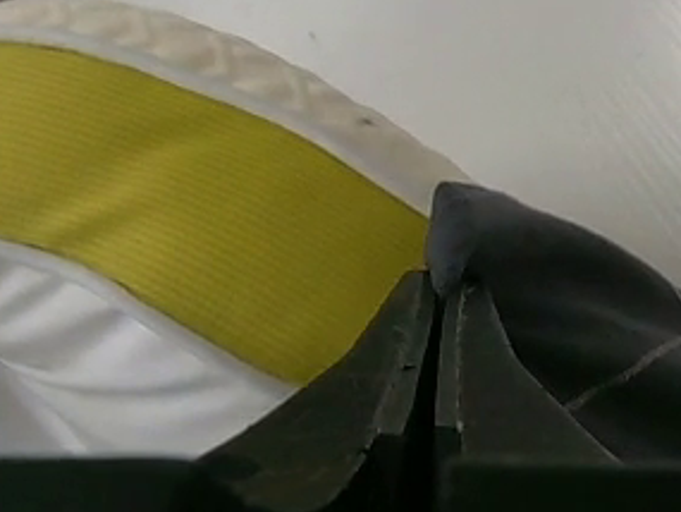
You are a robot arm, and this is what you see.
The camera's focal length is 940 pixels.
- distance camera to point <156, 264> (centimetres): 15.6
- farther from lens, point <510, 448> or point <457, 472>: point <510, 448>
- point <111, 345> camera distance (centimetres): 16.4
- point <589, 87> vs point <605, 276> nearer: point <605, 276>
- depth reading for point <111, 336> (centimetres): 16.2
